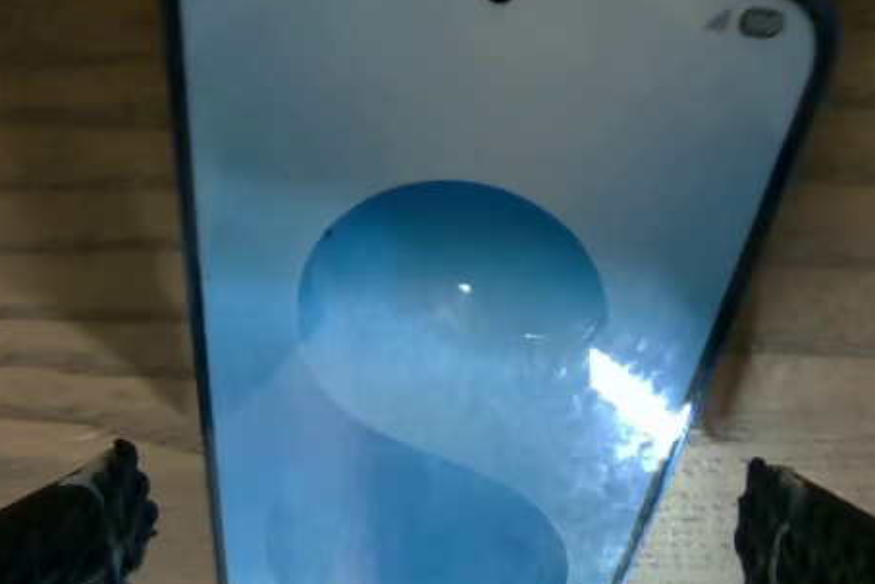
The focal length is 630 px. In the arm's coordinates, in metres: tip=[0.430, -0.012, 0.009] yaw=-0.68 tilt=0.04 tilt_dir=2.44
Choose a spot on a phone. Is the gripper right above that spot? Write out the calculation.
Phone: at (492, 116)
Where the gripper would land: (444, 466)
Offset right in the image ≈ 0.006 m
Offset up in the image ≈ 0.056 m
Image right, in the arm's axes = (cos(yaw), sin(yaw)) = (cos(-0.68), sin(-0.68)) = (0.778, -0.629)
Image up, in the arm's axes = (-sin(yaw), cos(yaw)) = (0.629, 0.778)
Move = offset right × image right + offset up × image up = 0.006 × (0.778, -0.629) + 0.056 × (0.629, 0.778) = (0.040, 0.040) m
Target = tip + move = (0.430, -0.012) + (0.040, 0.040) = (0.470, 0.028) m
Length of the move = √(0.040² + 0.040²) = 0.057 m
Lined up (within 0.02 m)? 0.057 ≥ 0.02, so no
